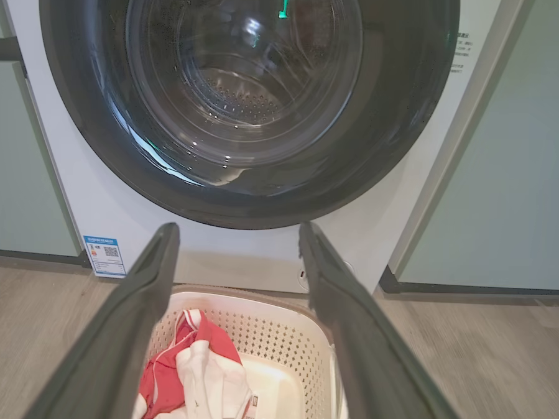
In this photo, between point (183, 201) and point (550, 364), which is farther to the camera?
point (550, 364)

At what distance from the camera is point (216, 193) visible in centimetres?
47.2

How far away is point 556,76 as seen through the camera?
416 millimetres

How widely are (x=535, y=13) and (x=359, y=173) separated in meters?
0.277

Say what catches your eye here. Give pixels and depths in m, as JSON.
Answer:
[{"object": "white front-loading washing machine", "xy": [88, 185], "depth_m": 0.496}, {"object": "small blue label sticker", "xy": [103, 256], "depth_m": 0.603}, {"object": "large round washing machine door", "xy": [101, 135], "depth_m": 0.411}]

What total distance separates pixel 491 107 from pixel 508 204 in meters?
0.196

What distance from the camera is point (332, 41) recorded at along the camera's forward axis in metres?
0.390

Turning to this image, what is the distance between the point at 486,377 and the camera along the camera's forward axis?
2.017ft

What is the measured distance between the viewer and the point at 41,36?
1.155ft

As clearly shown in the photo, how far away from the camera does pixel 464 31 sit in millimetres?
372

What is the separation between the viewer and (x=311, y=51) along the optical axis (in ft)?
1.314

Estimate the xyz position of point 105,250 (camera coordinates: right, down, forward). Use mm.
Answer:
(-351, 83, 591)

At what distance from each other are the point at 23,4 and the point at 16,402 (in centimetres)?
60.2

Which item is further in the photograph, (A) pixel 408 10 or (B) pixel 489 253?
(B) pixel 489 253

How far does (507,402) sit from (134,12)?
0.864 m

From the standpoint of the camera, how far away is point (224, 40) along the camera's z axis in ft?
1.290

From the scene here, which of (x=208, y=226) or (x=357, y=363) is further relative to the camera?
(x=208, y=226)

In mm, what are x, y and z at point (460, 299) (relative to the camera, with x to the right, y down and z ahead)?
(424, 211, 768)
